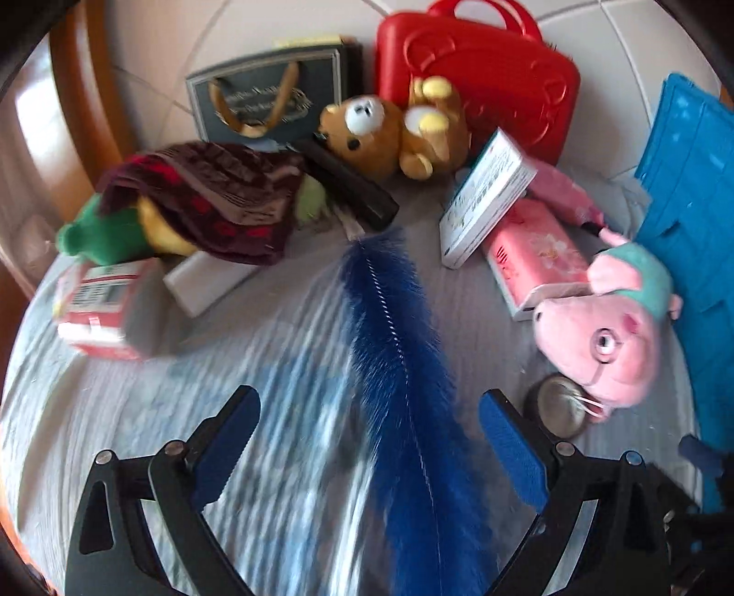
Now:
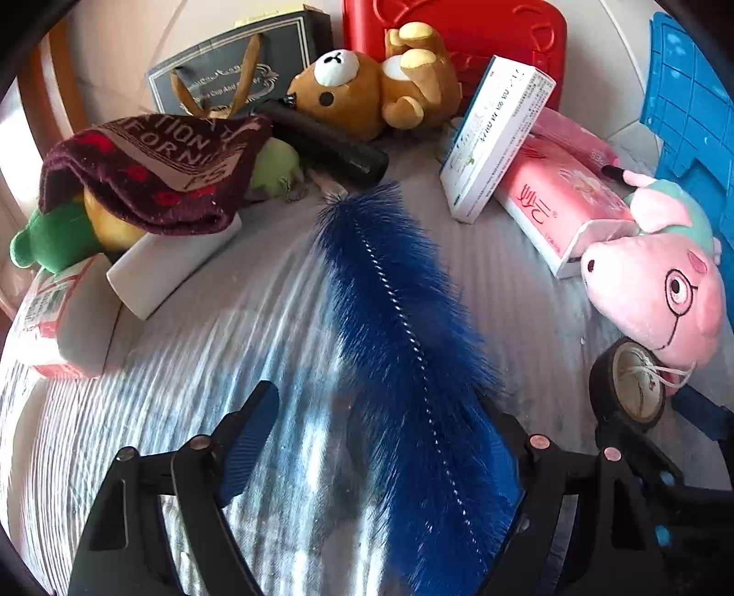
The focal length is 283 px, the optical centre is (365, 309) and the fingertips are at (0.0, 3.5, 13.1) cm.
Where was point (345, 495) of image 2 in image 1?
[346, 453]
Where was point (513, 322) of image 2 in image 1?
[473, 351]
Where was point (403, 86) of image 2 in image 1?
[419, 141]
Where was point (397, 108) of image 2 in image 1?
[411, 162]
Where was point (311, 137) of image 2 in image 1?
[337, 177]
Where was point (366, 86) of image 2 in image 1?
[389, 136]
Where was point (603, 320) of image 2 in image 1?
[544, 357]
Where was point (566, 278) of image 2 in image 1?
[524, 320]
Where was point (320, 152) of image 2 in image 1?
[344, 193]
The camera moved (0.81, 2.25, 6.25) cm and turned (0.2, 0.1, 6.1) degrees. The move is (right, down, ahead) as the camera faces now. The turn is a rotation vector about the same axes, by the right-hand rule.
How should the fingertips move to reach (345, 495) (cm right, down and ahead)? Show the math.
In image 1: (346, 453)
Lens distortion: too large to triangulate
Estimated depth ≈ 8.6 cm
Right of the camera ≈ -0.7 cm
Down from the camera ≈ 6.8 cm
From the fingertips = (right, down, depth) - fingertips = (-0.7, 6.8, 8.6) - (0.0, 3.5, 13.1) = (-0.7, 3.3, -4.5) cm
Between the fingers? no
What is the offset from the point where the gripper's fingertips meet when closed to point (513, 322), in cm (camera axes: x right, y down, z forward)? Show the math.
In image 1: (473, 351)
Lens distortion: too large to triangulate
Estimated depth ≈ 13.9 cm
Right of the camera ≈ 8.1 cm
Down from the camera ≈ 0.7 cm
From the fingertips = (right, down, depth) - fingertips = (8.1, 0.7, 13.9) - (0.0, 3.5, 13.1) = (8.1, -2.8, 0.8) cm
Between the fingers? no
